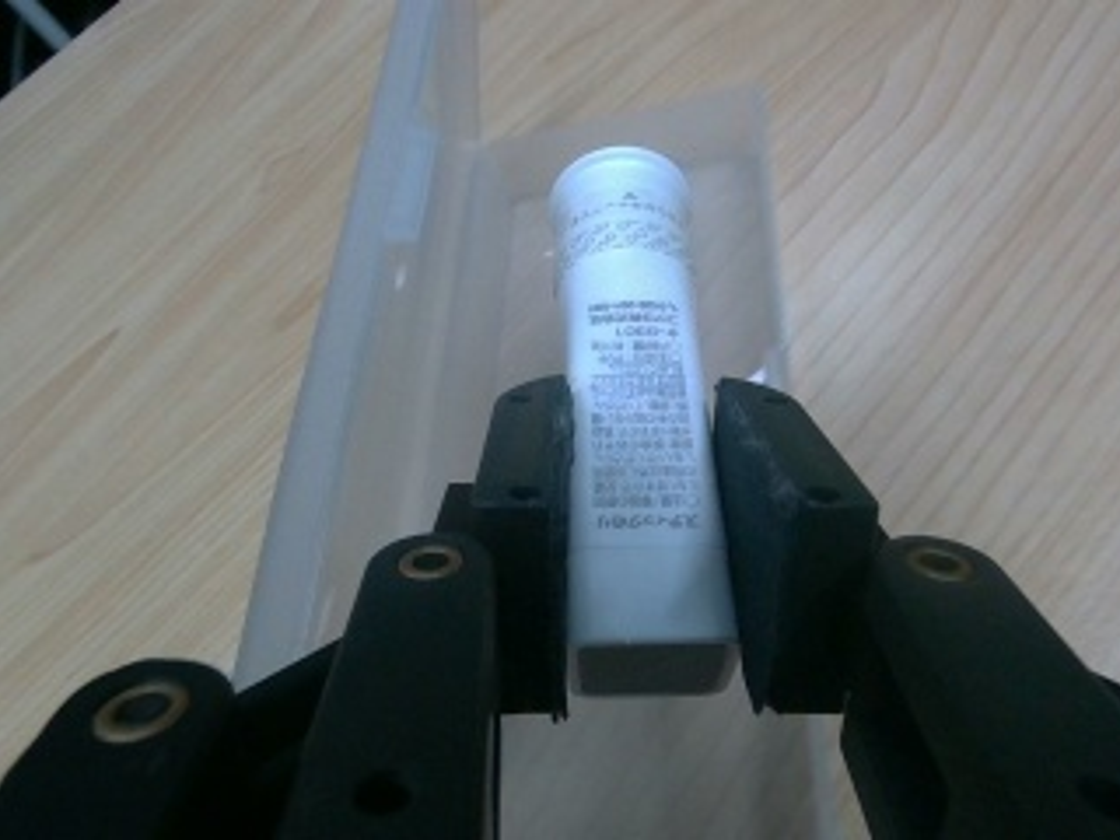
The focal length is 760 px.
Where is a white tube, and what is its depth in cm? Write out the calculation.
Location: (635, 404)
Endpoints: (574, 424), (707, 419)
Apparent span = √((707 − 574)² + (424 − 419)²) = 133 px
True span ≈ 1.7 cm
Distance = focal length × true span ÷ apparent span = 760 × 1.7 ÷ 133 = 9.7 cm
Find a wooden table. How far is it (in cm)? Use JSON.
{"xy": [1055, 225], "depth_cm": 16.0}
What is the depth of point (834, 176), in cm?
18.4
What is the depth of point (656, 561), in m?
0.090
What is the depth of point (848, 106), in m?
0.192
